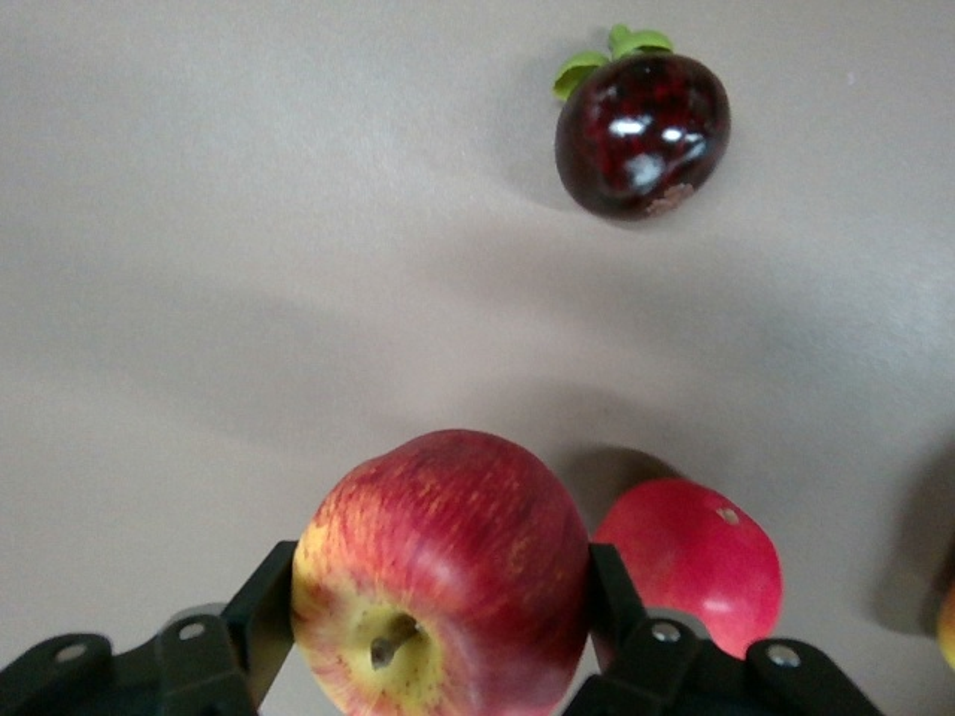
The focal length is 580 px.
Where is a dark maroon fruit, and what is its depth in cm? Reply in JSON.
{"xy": [645, 123], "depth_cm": 19.2}
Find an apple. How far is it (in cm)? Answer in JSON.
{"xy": [442, 560], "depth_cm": 11.4}
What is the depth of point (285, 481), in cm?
29.2
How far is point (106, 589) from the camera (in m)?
0.318
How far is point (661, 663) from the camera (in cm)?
10.1
